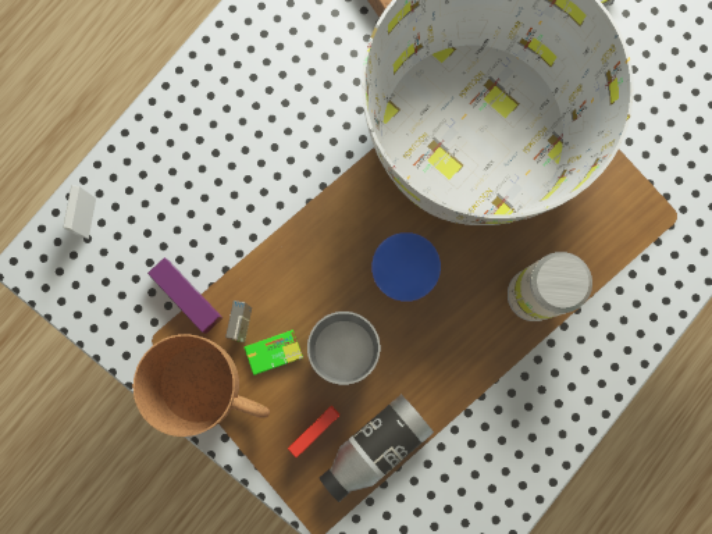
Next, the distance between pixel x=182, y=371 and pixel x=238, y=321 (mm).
98
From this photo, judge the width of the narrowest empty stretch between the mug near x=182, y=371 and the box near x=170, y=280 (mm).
8
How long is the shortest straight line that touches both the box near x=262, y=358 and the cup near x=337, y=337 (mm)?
10
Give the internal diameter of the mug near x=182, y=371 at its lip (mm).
88
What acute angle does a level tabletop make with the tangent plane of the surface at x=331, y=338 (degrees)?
0
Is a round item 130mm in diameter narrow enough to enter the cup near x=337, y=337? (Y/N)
N
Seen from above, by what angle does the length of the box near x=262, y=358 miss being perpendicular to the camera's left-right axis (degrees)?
67
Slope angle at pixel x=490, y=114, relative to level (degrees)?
0
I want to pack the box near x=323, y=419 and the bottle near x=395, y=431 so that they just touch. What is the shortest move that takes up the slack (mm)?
22
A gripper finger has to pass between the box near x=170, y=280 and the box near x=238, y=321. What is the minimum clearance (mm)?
15
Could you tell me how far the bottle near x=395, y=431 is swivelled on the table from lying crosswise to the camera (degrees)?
40
